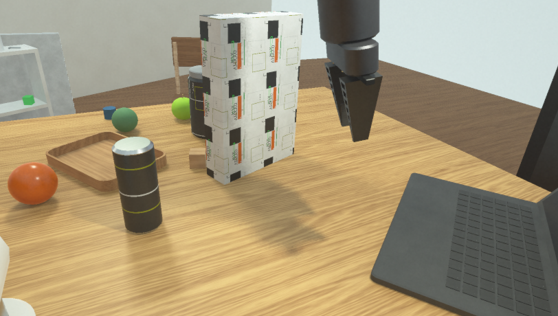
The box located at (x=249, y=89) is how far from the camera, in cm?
62.6
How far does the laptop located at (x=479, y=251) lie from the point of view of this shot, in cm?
51.0
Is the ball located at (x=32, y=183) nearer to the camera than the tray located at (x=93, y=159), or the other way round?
ball
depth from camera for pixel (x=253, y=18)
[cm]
58.0
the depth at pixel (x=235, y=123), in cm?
62.8
